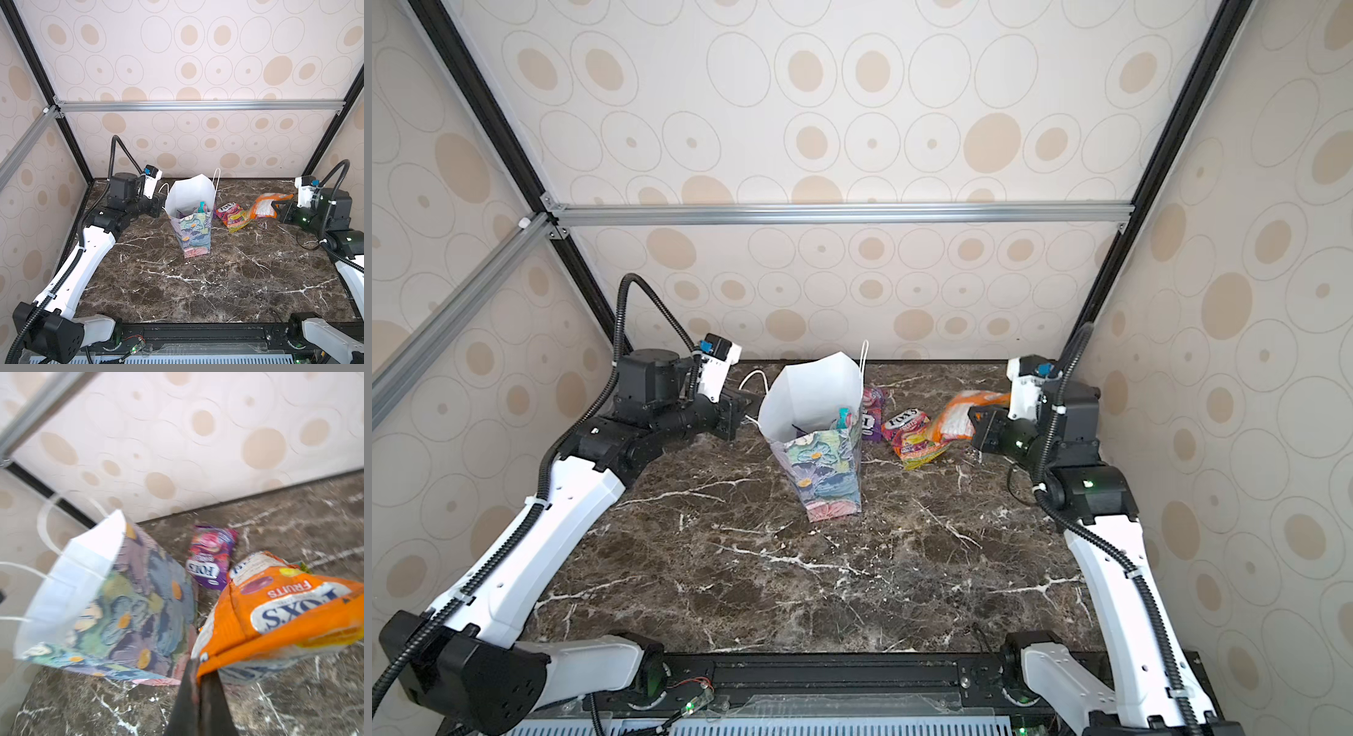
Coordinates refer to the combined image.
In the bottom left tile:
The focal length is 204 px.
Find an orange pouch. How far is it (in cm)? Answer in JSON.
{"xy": [304, 611], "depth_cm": 8.6}
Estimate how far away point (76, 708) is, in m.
0.518
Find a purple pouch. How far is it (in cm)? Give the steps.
Position in the image: (211, 558)
Opposite edges: (203, 585), (216, 527)
Size in the image = sqrt((216 - 203)^2 + (585 - 527)^2) = 59 px
Actual size: about 14.1 cm
Distance from the camera = focal length * actual size / size in the image = 204 * 14.1 / 59 = 48.8 cm
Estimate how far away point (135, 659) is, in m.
0.297
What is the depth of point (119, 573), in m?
0.273
